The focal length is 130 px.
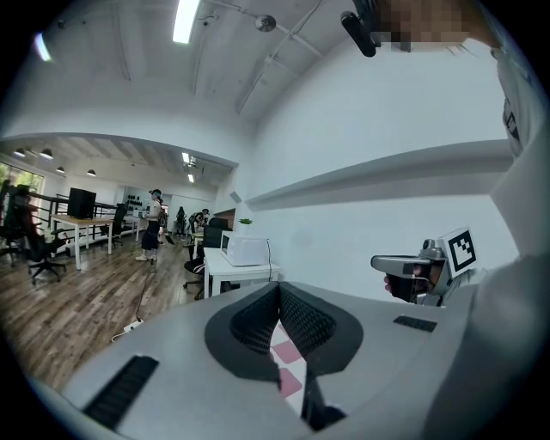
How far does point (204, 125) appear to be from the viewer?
170.9 cm

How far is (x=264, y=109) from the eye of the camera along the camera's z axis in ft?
6.03

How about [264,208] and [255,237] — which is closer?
[255,237]

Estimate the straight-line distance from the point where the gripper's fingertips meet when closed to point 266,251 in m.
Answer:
1.05

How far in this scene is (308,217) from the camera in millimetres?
1023

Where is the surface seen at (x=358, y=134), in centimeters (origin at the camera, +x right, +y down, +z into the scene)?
(45.4, -46.5, 56.4)

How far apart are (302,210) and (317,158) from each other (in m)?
0.45

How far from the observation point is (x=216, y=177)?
16.612 feet

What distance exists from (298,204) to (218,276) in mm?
872

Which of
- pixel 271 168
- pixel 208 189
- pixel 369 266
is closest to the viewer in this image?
pixel 369 266

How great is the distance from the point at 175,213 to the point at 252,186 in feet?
15.67

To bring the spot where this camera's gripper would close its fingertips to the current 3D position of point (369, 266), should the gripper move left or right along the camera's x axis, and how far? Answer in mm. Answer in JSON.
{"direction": "right", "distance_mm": 495}

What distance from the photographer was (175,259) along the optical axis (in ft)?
8.56

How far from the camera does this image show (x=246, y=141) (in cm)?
209.9

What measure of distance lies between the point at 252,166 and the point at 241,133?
2.394 ft

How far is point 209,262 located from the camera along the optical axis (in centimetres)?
96.8

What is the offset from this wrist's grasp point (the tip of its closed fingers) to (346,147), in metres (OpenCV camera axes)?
(0.395, -0.463, 0.518)

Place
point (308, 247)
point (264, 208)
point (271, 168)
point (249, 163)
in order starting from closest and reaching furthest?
point (308, 247)
point (271, 168)
point (264, 208)
point (249, 163)

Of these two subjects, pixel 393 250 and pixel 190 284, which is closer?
pixel 393 250

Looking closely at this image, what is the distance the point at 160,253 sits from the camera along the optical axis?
8.826ft

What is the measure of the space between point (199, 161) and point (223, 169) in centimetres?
89.5

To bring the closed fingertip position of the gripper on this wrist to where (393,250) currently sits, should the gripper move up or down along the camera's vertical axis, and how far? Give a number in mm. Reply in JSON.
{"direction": "down", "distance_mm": 100}

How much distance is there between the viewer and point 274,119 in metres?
1.57

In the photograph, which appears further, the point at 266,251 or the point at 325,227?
the point at 266,251

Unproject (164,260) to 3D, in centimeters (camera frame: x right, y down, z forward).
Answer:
(-254.8, 95.4, 236.9)

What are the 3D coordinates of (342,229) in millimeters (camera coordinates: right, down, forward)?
(420, 67, 764)

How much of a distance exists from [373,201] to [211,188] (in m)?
5.75
